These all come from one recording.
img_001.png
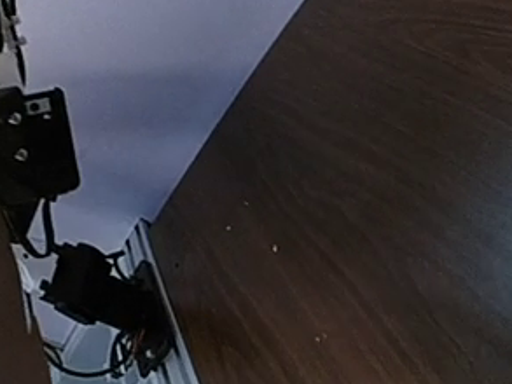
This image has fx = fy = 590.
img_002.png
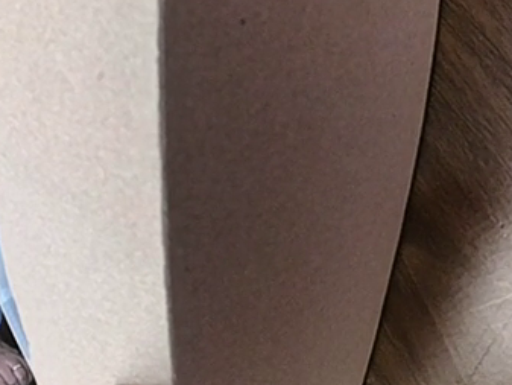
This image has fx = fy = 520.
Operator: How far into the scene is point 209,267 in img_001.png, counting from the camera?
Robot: 68.2cm or so.
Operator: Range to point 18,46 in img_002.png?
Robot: Roughly 7.9cm.
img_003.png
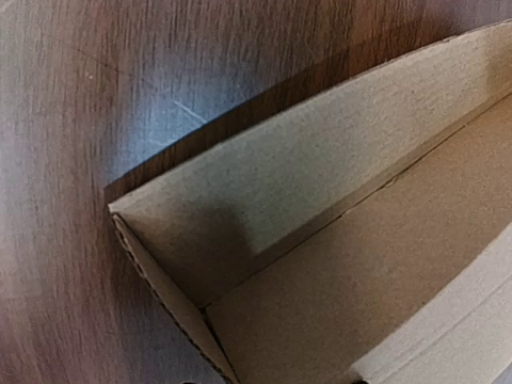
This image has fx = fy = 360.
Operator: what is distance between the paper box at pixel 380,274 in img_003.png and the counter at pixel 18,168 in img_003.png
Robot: They're about 10.3cm apart.
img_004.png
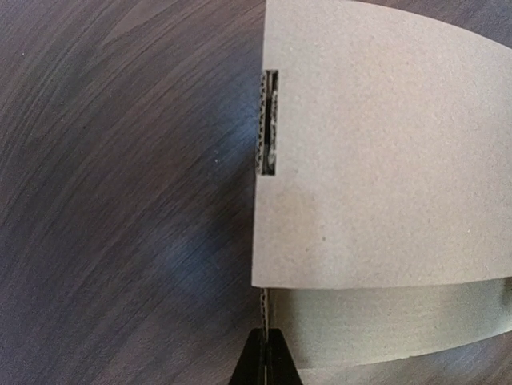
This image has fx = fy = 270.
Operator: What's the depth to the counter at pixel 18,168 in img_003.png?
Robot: It's about 8.4cm away.
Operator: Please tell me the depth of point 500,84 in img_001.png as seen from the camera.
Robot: The depth is 44.5cm.
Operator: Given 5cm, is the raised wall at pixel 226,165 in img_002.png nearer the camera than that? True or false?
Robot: False
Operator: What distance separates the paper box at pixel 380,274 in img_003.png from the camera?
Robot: It's roughly 9.2cm from the lens.
